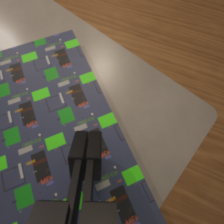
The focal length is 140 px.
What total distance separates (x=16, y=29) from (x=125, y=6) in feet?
0.52

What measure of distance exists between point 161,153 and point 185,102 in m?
0.06

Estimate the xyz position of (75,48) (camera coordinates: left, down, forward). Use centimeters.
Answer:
(4.3, -7.4, 15.8)

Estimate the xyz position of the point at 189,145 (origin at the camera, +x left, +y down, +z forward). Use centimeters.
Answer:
(-7.4, 3.2, 14.2)

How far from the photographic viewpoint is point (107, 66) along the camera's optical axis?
6.62 inches

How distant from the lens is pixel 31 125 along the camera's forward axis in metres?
0.12

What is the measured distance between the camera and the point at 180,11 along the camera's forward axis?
0.21 meters

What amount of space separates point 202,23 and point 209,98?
0.12m

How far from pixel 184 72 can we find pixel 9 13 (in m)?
0.25

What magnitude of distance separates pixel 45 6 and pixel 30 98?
0.16 meters

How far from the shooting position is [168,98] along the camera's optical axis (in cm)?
15.9

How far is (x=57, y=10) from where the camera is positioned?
19.6 centimetres

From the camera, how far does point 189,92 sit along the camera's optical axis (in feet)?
0.54

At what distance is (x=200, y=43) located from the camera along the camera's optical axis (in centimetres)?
19.2

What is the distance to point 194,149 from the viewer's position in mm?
141

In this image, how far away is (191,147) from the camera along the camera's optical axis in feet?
0.47

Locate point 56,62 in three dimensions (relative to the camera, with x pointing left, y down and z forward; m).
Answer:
(0.061, -0.055, 0.149)
